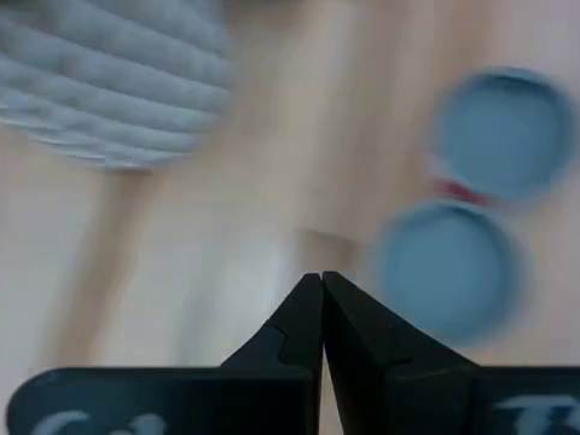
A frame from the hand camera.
i need the depth for point <533, 64> 8.6 in.
Of the two, point <28, 212> and point <543, 241>, which is closest to the camera? Point <543, 241>.
Point <313, 129> vs point <340, 394>: how much deeper into the scene is the first? 5.7 in.
